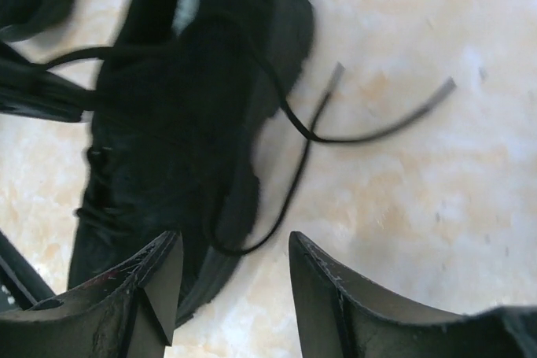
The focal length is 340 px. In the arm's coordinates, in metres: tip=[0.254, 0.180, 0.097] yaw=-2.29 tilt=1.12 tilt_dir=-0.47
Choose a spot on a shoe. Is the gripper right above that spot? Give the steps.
Shoe: at (18, 19)
Going straight down, the gripper lands at: (294, 245)
Gap right in the image ≈ -0.257 m
Gap up in the image ≈ 0.221 m
Image right, in the arm's axes = (cos(yaw), sin(yaw)) = (cos(-2.29), sin(-2.29)) = (-0.659, -0.752)
Image up, in the arm's axes = (-sin(yaw), cos(yaw)) = (0.752, -0.659)
Move = gap right × image right + gap up × image up = -0.257 × (-0.659, -0.752) + 0.221 × (0.752, -0.659) = (0.336, 0.048) m
Target = tip + move = (0.254, 0.180) + (0.336, 0.048) = (0.590, 0.228) m
Distance to move = √(0.336² + 0.048²) = 0.339 m
Lined up (within 0.02 m)? 0.339 ≥ 0.02, so no
